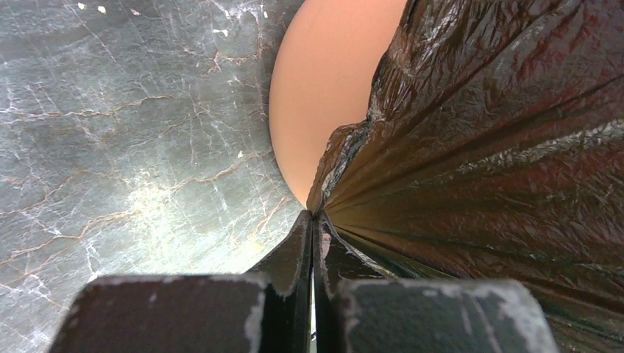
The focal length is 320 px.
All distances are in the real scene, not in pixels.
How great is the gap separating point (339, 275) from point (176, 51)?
148 millimetres

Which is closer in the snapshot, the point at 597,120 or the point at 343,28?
the point at 597,120

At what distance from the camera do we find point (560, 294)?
0.307 feet

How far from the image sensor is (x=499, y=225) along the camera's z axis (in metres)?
0.103

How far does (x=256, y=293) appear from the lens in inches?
1.30

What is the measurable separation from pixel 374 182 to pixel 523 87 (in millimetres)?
58

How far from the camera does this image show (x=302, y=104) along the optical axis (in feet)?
0.598

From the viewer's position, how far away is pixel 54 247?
14.9cm

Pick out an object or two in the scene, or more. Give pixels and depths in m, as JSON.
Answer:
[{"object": "orange bin wall", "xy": [324, 81], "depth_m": 0.168}, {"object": "taut bag", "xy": [486, 147], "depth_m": 0.102}]

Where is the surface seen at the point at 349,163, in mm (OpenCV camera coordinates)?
(13, -6, 131)

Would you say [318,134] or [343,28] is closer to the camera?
[343,28]

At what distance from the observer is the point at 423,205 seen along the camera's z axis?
0.118 meters

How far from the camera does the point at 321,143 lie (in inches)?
7.02

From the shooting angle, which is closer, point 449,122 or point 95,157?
point 449,122

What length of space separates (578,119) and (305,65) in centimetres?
12.9

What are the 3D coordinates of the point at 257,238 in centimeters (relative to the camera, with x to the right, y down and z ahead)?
(-4.5, 4.7, 24.3)

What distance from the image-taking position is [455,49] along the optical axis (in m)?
0.105

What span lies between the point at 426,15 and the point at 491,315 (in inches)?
4.07
